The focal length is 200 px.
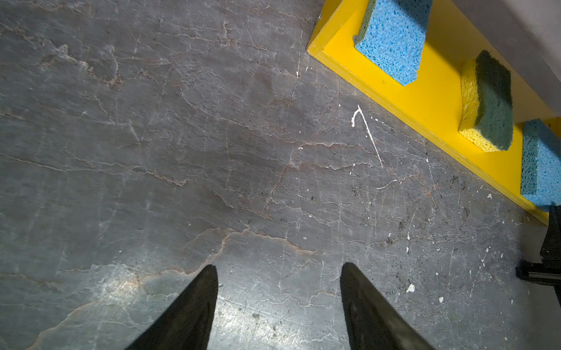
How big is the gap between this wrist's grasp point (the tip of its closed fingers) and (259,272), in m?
0.073

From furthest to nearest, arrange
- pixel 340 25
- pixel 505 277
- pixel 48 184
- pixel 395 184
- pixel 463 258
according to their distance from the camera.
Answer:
pixel 505 277
pixel 463 258
pixel 395 184
pixel 340 25
pixel 48 184

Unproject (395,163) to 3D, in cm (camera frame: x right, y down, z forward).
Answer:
(13.3, -0.4, 22.5)

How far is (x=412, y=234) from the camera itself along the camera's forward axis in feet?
0.733

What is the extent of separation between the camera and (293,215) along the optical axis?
17.4cm

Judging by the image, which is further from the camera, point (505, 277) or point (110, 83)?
point (505, 277)

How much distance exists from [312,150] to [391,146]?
10.5cm

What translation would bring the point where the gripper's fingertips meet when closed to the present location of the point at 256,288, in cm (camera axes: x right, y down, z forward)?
(-1.8, 4.0, 6.2)

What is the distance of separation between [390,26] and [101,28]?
257 millimetres

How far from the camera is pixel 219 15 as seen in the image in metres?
0.169

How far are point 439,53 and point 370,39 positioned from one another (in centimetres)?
13.6

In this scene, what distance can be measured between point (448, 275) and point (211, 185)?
29.4cm

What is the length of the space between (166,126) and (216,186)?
0.056m

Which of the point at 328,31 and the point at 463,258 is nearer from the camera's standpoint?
the point at 328,31

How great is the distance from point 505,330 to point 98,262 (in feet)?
1.549

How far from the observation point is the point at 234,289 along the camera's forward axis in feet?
0.495

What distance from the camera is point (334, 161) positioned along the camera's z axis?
195mm

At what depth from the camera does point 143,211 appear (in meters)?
0.135

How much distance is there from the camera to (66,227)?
12.1 cm

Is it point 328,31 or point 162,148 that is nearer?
point 162,148

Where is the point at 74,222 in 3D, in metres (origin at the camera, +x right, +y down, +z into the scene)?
(-0.129, 0.033, 0.122)

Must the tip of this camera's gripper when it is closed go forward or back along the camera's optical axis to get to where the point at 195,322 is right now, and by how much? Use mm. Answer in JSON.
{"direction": "back", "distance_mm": 19}

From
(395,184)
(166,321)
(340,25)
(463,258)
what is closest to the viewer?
(166,321)

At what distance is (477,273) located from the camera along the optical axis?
258 mm

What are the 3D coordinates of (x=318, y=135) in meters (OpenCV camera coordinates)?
(0.038, -0.029, 0.192)

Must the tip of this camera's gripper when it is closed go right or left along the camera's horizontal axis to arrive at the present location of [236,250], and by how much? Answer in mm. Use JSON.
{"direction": "left", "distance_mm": 34}

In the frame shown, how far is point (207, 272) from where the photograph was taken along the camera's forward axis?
85 millimetres
